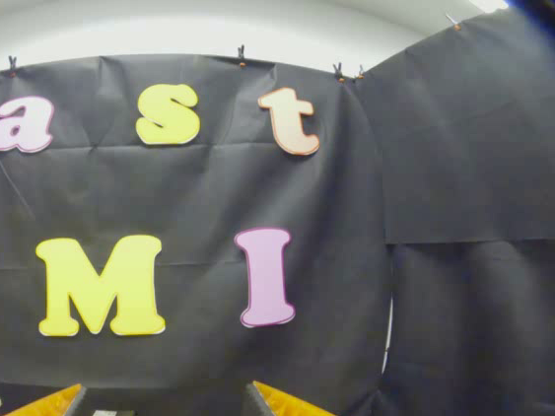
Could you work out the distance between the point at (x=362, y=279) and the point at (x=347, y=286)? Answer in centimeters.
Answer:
6.3 cm.
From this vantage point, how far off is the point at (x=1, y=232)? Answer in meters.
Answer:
0.622 m.
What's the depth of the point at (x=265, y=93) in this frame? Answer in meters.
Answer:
1.033 m.
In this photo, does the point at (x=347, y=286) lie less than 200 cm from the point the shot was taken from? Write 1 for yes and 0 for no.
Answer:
1
